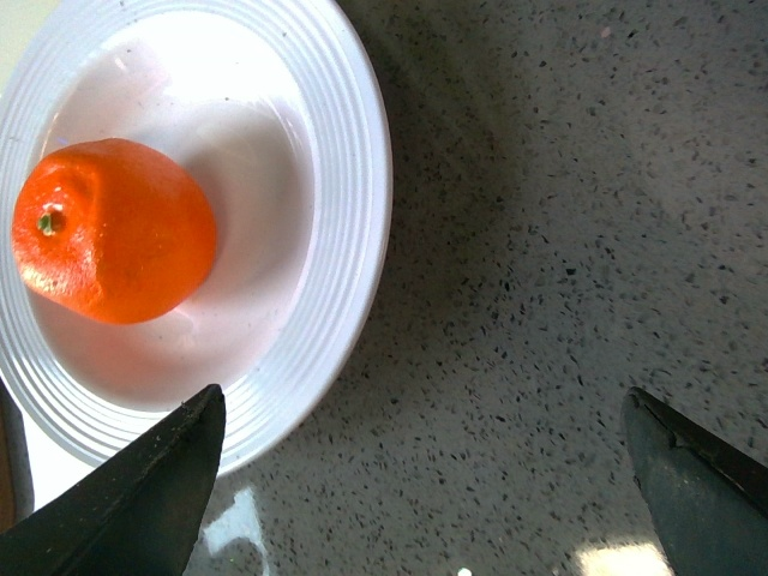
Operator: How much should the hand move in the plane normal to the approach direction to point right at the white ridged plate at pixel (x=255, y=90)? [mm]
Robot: 63 millimeters to the left, 43 millimeters up
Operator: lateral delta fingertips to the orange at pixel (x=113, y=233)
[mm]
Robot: 103 millimeters to the left
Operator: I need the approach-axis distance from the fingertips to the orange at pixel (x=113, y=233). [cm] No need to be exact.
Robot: Approx. 8 centimeters
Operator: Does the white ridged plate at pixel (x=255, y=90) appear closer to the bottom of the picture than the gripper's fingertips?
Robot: No
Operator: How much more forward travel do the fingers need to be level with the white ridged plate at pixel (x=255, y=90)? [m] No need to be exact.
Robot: Approx. 0.14 meters
